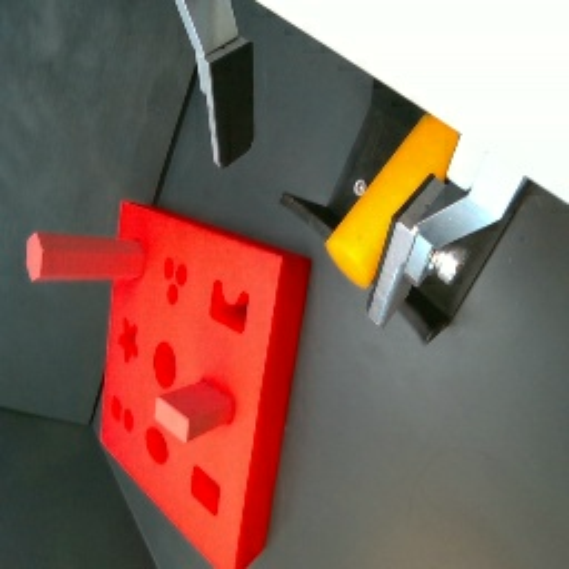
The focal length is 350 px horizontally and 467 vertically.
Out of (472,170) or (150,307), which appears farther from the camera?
(150,307)

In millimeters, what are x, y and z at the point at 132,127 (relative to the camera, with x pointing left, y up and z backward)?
(168, 138, -398)

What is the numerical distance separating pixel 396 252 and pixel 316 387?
0.222 m

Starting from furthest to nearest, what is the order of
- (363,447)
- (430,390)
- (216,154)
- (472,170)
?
(363,447)
(430,390)
(216,154)
(472,170)

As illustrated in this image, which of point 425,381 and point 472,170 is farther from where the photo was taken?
point 425,381

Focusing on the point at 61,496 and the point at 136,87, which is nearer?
the point at 136,87

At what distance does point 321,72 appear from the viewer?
0.307m

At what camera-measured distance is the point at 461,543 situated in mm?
251

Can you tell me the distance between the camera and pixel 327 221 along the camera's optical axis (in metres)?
0.255

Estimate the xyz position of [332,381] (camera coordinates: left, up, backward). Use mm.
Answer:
(-48, -62, -307)

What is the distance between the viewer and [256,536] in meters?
0.335

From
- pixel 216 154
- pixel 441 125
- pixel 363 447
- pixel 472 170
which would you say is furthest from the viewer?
pixel 363 447

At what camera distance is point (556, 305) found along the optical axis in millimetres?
218

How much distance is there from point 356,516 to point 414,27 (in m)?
0.297

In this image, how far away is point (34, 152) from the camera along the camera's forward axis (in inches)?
15.47

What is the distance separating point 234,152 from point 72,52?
308 millimetres

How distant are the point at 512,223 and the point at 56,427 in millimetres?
598

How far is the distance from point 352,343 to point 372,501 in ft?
0.328

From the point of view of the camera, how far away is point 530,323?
226 mm

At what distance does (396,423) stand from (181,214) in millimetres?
291

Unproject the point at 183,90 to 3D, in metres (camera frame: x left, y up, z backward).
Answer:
(0.107, 0.167, -0.391)

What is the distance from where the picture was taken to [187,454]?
34.3 centimetres

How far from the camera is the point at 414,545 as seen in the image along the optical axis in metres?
0.270
